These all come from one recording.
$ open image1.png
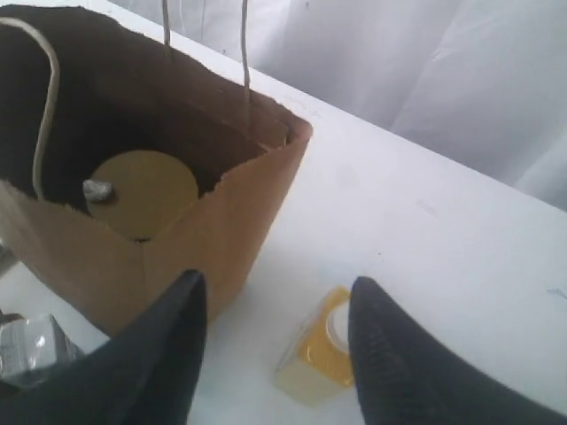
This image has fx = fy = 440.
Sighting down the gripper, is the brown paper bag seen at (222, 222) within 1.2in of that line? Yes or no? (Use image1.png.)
no
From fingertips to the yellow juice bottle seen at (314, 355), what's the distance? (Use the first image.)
around 10.6in
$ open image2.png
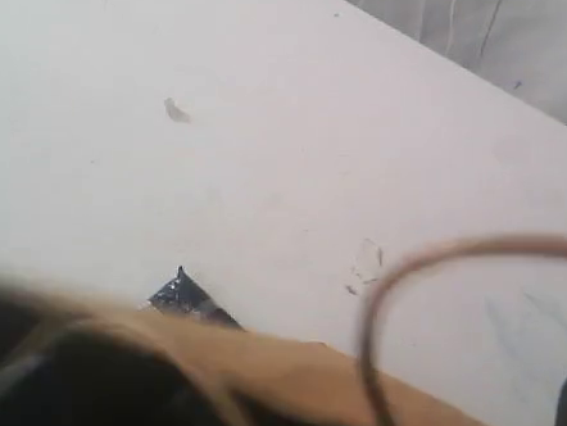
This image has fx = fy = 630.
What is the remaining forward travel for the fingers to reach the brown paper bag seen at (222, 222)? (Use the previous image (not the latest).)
around 6.5in
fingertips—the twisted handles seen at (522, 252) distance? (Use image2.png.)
around 15.4in
